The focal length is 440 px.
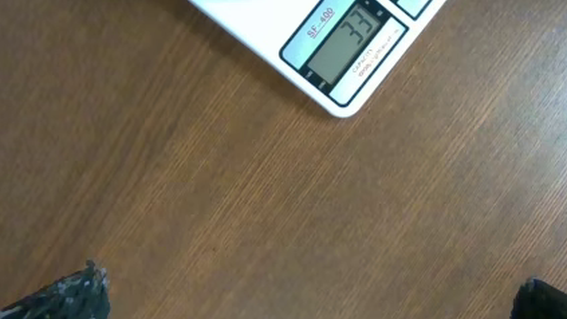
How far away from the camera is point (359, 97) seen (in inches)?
10.89

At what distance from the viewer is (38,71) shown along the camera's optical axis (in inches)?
12.51

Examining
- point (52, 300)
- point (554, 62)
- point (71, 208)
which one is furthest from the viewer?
point (71, 208)

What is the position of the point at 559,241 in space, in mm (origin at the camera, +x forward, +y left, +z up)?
(276, -183, -55)

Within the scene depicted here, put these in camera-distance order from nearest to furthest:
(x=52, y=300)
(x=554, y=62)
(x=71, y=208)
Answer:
(x=52, y=300) < (x=554, y=62) < (x=71, y=208)

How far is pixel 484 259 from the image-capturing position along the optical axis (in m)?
0.281

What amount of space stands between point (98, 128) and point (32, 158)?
0.170 ft

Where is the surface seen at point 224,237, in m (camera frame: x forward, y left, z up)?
(0.301, 0.039, -0.053)

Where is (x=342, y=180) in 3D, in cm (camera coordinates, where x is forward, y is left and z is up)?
(29.2, -4.0, -1.4)

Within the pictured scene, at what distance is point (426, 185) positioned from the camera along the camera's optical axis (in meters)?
0.286

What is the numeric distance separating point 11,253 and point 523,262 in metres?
0.350

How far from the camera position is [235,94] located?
30.1 cm

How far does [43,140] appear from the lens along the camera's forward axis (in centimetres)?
31.6

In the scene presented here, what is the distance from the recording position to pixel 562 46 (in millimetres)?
277

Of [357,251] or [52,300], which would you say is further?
[357,251]

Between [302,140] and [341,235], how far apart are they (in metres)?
0.069

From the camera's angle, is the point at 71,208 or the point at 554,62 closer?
the point at 554,62

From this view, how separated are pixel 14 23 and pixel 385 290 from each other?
1.051 ft

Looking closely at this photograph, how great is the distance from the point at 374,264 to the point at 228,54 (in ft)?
0.572

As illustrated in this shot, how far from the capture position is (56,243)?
1.029 feet

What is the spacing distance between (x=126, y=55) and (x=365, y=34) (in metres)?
0.166

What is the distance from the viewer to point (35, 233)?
1.035 feet

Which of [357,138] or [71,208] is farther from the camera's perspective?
[71,208]
